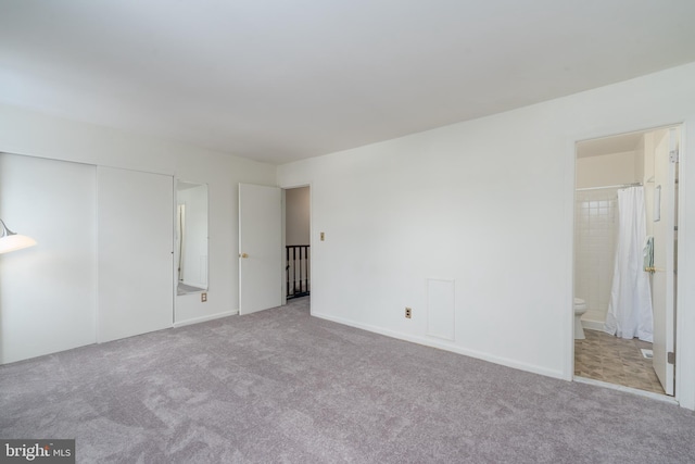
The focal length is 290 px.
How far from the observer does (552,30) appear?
1.69 meters

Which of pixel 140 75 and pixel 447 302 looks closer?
pixel 140 75

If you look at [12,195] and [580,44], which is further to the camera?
[12,195]

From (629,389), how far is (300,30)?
11.5ft

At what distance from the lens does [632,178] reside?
387 centimetres

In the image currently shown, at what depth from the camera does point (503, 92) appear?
7.97 ft

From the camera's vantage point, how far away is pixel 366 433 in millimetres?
1820

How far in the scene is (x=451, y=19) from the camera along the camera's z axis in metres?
1.60

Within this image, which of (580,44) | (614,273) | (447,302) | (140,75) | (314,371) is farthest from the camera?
(614,273)

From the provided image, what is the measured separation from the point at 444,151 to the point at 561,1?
173 centimetres

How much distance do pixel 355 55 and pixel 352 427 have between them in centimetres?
242

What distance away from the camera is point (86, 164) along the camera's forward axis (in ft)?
10.7

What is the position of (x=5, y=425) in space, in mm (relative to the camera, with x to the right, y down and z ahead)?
(-2192, 1240, 1879)

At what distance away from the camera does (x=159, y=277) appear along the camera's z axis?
3.74 metres

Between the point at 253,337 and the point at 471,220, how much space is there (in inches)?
111

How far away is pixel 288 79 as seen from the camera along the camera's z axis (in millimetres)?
2236

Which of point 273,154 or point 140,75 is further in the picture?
point 273,154

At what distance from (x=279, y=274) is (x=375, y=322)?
2.01 metres

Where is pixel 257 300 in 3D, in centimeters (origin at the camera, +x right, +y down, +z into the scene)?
(-142, 109, 465)

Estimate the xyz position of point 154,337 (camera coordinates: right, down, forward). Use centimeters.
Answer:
(-230, 125, 349)

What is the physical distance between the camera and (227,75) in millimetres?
2180

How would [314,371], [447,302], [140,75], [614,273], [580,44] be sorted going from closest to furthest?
[580,44] < [140,75] < [314,371] < [447,302] < [614,273]

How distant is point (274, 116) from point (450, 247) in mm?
2272
